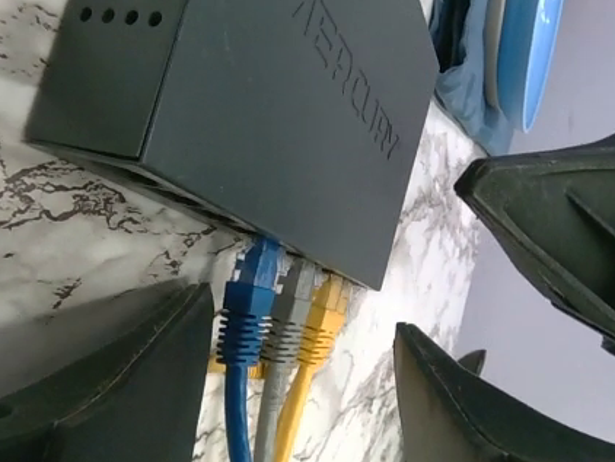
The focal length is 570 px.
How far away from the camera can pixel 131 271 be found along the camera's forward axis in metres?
0.13

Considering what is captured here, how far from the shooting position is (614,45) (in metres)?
0.65

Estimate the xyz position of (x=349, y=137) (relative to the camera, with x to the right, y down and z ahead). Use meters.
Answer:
(0.012, -0.027, 0.167)

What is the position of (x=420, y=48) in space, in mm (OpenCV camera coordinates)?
(42, -67, 213)

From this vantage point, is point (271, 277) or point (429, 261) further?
point (429, 261)

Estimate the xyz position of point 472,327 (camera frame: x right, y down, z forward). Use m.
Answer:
(0.214, 0.125, 0.725)

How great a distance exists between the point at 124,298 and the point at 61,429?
0.07m

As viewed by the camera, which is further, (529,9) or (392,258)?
(529,9)

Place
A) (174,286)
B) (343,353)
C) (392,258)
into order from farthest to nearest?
(392,258), (343,353), (174,286)

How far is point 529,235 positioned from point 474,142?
33.8cm

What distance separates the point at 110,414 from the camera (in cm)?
8.1

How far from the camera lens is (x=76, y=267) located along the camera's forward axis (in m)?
0.12

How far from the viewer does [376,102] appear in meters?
0.18

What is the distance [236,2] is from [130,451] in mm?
79

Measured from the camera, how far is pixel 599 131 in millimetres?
659

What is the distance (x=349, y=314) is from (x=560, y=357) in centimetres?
50.8

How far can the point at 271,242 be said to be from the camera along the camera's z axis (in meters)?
0.15

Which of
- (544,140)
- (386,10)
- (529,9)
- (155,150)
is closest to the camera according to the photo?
(155,150)

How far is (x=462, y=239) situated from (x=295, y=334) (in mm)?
411

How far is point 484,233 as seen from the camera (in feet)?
2.30

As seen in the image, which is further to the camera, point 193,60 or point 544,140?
point 544,140

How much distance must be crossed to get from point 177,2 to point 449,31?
25.1cm

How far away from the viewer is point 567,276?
0.19 m
